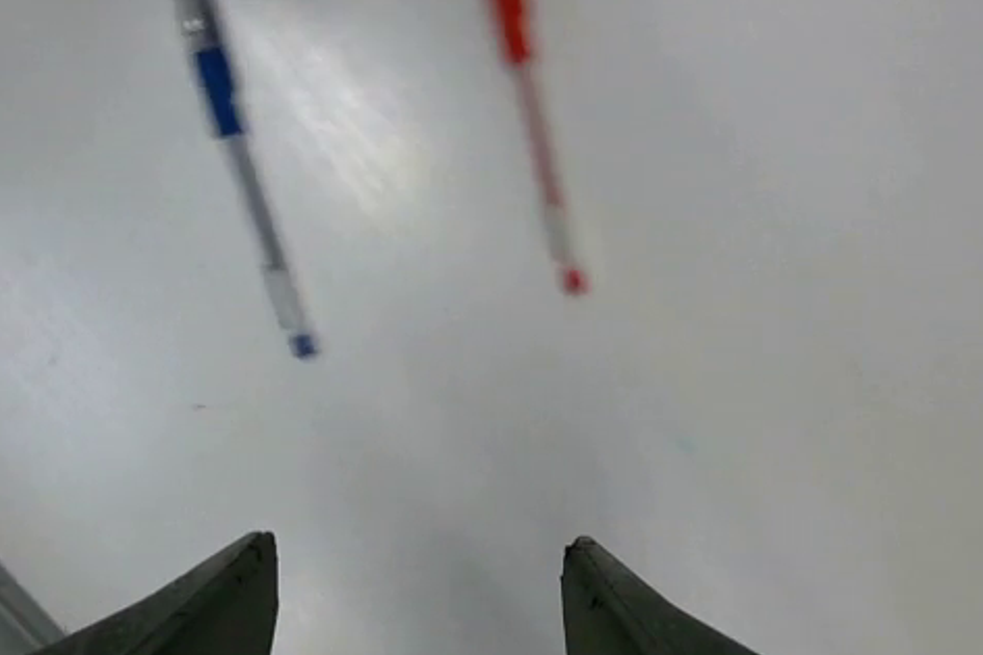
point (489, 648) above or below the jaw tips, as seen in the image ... Below.
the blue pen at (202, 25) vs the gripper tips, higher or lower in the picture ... Higher.
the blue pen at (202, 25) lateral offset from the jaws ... 8.3cm to the left.
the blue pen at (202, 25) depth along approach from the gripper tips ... 21.8cm.
